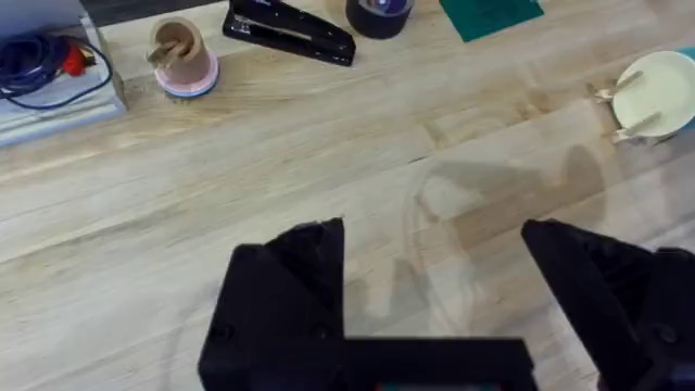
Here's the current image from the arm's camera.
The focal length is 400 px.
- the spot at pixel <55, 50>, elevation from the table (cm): 5.5
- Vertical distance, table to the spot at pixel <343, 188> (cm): 0.0
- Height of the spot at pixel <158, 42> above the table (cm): 6.6
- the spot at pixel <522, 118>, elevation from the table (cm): 0.0
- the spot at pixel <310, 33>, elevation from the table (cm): 3.8
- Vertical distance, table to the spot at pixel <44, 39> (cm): 5.3
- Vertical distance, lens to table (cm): 48.3
